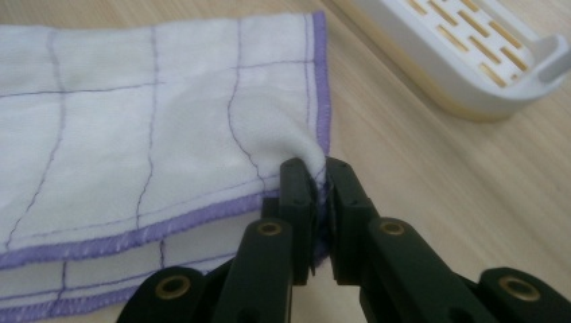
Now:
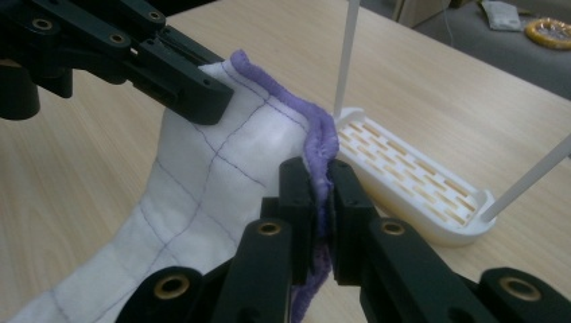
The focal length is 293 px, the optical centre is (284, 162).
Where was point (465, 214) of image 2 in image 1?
[510, 73]
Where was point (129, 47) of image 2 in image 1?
moved
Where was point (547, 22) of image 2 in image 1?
out of view
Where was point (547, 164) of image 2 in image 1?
out of view
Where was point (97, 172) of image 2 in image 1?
out of view
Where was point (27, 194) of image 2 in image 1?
out of view
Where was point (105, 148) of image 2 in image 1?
out of view
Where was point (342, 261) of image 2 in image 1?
on the gripper
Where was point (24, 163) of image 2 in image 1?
out of view
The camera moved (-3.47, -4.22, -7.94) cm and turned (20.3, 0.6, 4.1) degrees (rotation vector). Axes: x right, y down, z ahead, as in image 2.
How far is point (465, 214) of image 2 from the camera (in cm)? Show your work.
Same point in image 1: (510, 73)
Lens distortion: small
Without the rotation = (510, 73) rotated by (-20.3, -0.6, -4.1) degrees = (491, 165)
Parallax in y = 165 - 214 = -49 px
Pixels from centre = 165 - 162 = 3 px
Depth = (focal length × move down - pixels from centre × move ahead) / parallax = (293 × (-4.22) - 3 × (-7.94)) / (-49) = (-1236.46 - (-23.82)) / (-49) = -1212.64 / (-49) = 24.7 cm
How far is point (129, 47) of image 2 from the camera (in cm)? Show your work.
Same point in image 1: it moved, so can't triangulate
Depth by eye ≈ 11.4 cm
